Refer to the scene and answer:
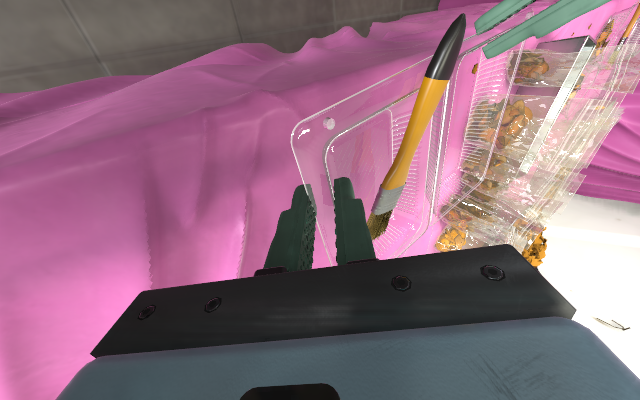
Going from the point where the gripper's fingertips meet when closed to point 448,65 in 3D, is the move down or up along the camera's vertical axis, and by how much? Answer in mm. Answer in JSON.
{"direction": "up", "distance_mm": 75}

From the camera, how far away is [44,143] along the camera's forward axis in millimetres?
142

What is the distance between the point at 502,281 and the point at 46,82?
946 mm

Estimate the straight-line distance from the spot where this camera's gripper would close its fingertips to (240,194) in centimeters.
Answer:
7.4

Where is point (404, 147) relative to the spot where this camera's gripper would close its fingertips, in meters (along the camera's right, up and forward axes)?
(0.058, 0.034, 0.016)

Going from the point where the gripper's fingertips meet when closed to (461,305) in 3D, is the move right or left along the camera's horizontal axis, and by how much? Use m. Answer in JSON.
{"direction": "right", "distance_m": 0.027}

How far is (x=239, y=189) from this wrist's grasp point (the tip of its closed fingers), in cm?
7.4

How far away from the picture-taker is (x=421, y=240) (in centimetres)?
45.2

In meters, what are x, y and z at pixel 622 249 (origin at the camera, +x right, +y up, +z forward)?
(1.066, -0.175, 0.813)

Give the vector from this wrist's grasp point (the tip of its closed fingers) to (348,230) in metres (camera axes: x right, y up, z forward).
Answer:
(0.009, -0.017, -0.055)

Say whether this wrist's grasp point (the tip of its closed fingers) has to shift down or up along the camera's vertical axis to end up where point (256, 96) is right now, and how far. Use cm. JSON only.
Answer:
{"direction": "up", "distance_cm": 7.1}

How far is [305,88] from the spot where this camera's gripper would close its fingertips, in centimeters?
9.4

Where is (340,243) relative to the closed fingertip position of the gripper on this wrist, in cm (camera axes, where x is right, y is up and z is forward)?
(0.5, -2.2, -5.9)

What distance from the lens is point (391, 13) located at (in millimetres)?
1065

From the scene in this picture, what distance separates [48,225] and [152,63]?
0.763 m

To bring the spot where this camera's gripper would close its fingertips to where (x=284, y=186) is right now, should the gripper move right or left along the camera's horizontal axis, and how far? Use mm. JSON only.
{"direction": "left", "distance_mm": 36}

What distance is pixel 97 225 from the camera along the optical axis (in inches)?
5.44

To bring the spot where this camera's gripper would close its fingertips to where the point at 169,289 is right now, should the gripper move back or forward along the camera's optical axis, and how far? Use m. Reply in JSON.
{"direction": "back", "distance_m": 0.080}

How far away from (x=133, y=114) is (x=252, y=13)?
0.810 m

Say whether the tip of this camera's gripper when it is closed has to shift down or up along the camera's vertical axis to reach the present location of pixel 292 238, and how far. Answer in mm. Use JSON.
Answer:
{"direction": "down", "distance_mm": 21}
